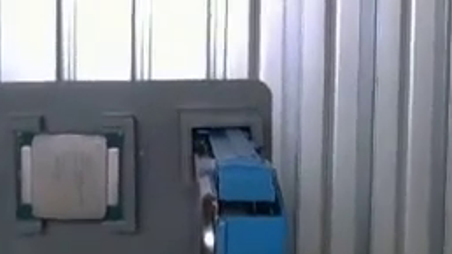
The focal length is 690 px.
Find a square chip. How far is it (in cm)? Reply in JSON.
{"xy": [72, 176], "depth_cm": 34.2}
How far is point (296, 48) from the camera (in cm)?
36.3
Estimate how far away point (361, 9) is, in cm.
36.4
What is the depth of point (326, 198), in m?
0.37
